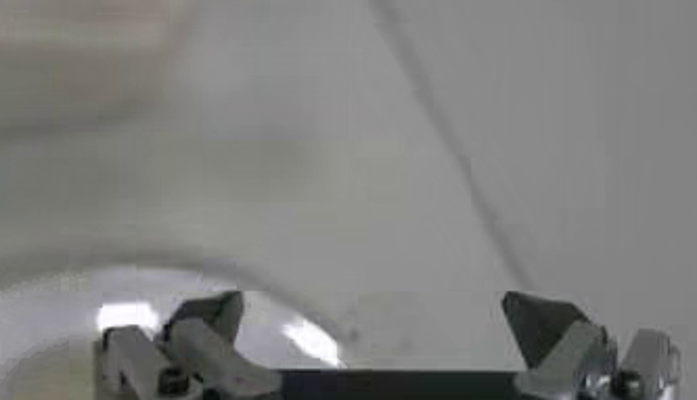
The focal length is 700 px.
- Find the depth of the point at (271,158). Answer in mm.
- ~404 mm.
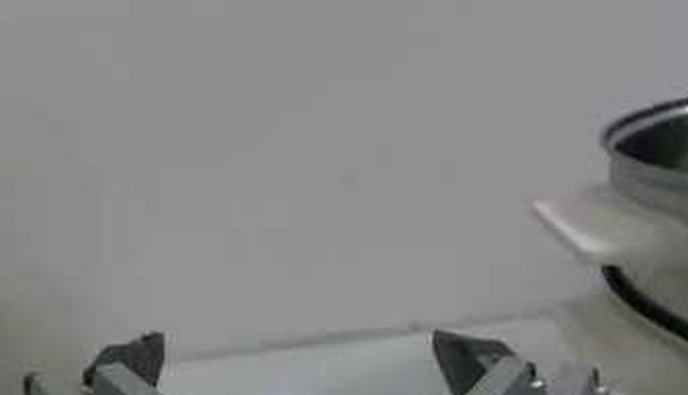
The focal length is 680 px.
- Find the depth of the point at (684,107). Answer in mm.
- ~450 mm.
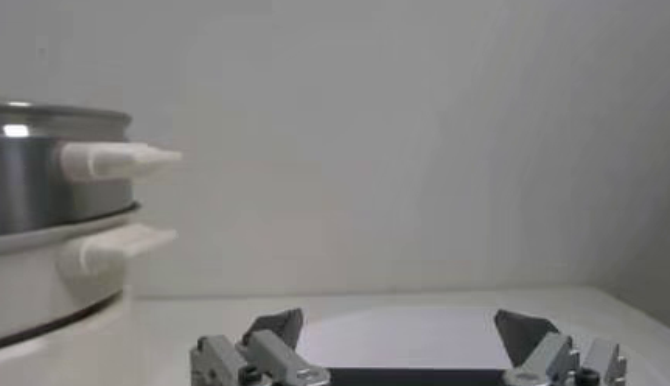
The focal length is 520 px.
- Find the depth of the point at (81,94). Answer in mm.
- ~671 mm.
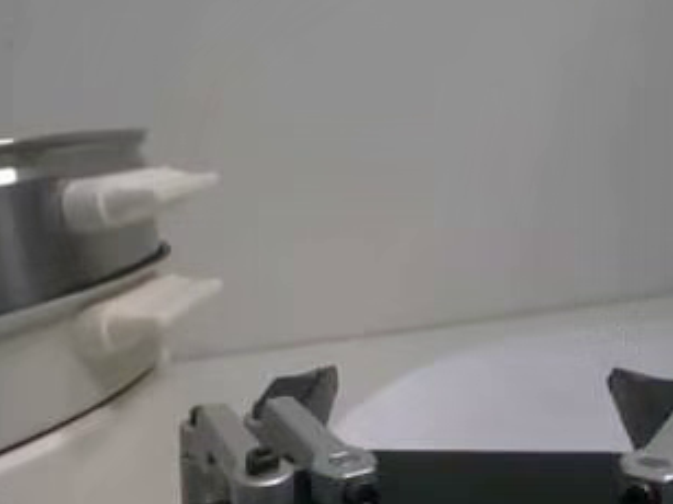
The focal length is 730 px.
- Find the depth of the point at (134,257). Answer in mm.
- ~391 mm.
